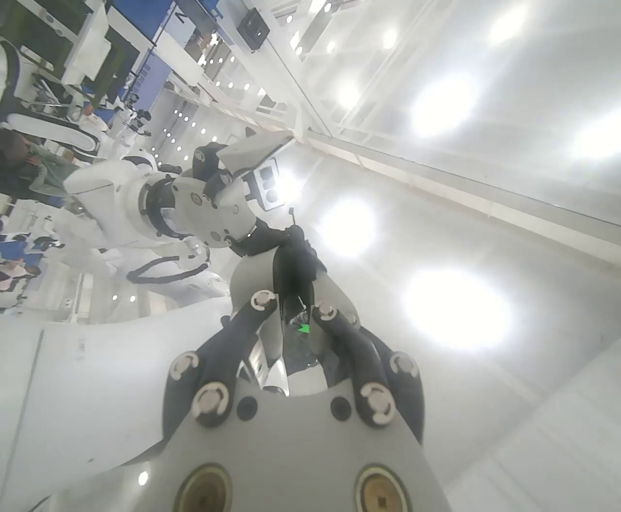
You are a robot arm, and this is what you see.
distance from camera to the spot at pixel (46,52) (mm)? Its depth is about 1441 millimetres.
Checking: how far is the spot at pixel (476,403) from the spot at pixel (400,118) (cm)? Somewhere around 526.2 centimetres.
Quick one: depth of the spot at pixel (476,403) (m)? 3.259 metres.
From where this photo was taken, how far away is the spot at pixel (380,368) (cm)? 7.0 centimetres, roughly.
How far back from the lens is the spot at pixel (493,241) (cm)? About 340.4 centimetres from the camera.
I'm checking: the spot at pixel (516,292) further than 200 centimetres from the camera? yes
